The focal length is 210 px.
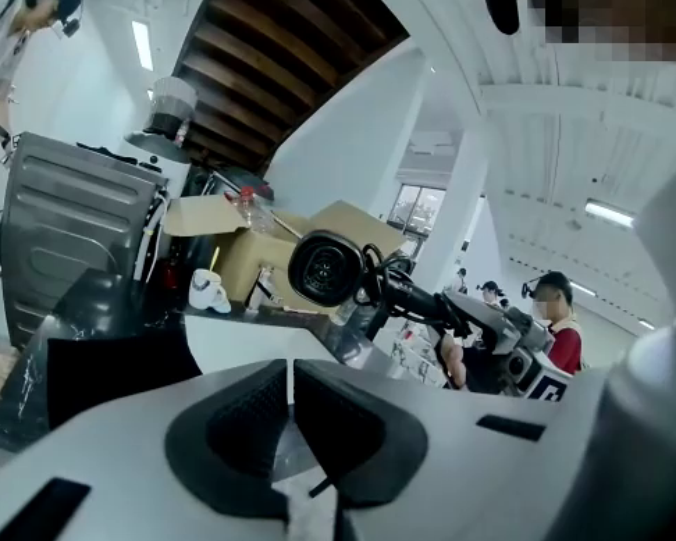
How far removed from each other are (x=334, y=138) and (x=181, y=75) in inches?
58.58

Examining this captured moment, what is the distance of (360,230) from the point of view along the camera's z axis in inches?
43.70

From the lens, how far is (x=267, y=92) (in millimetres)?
1462

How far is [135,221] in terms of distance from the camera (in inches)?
17.49

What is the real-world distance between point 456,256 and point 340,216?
1194mm

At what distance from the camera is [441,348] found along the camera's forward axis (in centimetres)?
27.0

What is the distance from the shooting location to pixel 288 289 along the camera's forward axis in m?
0.754

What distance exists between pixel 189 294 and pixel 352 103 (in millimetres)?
1919

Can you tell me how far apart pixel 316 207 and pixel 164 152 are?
114.0 cm

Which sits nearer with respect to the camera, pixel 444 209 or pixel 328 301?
pixel 328 301

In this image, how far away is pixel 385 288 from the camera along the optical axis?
24.8cm

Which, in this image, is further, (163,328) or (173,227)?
(173,227)

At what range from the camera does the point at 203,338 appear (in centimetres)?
41.3

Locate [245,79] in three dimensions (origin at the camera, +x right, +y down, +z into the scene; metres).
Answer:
(-0.730, -1.668, 1.292)

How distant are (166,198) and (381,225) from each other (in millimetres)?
985

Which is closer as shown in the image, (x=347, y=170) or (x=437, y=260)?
(x=347, y=170)

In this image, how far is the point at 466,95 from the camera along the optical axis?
1296 mm

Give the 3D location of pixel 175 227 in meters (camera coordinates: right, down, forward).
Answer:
(-0.454, -0.120, 0.475)

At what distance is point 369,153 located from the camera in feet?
4.254

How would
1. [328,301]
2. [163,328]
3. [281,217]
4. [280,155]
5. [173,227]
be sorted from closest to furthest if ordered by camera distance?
[328,301] → [163,328] → [173,227] → [281,217] → [280,155]

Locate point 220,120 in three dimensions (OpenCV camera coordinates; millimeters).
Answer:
(-1152, -1561, 1628)

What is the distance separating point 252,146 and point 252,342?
226.5cm

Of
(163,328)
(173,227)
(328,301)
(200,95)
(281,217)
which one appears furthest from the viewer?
(200,95)
